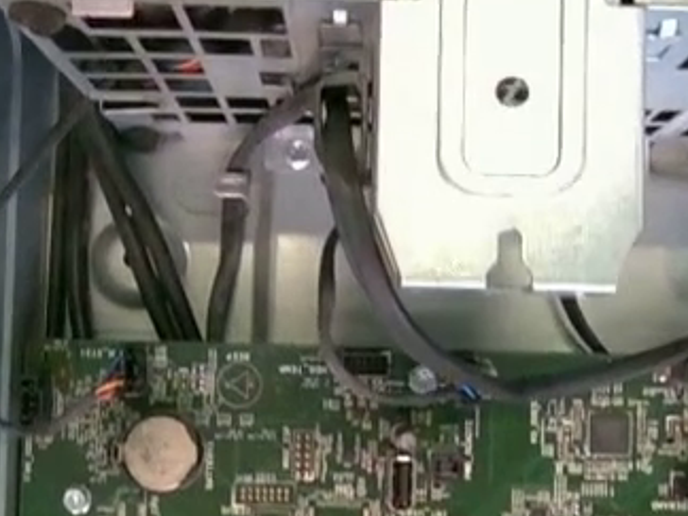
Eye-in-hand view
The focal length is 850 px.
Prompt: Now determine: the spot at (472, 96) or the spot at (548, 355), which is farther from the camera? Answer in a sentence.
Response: The spot at (548, 355) is farther.

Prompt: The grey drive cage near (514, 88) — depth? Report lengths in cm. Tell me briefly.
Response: 15.8 cm.

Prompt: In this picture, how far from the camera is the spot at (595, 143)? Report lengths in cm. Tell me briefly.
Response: Roughly 15.5 cm from the viewpoint.

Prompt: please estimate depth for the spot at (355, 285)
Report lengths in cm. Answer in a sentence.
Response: It's roughly 24.9 cm from the lens.

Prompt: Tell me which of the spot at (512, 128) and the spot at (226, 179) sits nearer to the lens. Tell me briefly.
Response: The spot at (512, 128), I think.

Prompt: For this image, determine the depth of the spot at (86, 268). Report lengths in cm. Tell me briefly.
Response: Close to 25.2 cm.

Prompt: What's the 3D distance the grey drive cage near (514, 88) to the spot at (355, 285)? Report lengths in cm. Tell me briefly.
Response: Looks like 10.2 cm.

